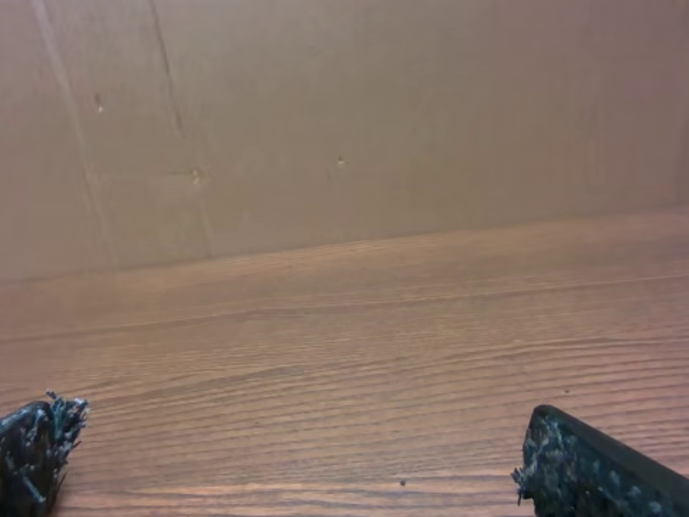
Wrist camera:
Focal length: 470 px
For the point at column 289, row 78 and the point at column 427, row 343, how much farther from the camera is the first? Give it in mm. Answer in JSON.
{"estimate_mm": 130}
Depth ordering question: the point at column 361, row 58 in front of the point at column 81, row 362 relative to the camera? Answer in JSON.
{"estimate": false}
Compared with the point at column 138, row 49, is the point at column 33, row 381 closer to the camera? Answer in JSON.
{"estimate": true}
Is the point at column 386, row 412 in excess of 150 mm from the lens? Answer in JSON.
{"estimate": true}
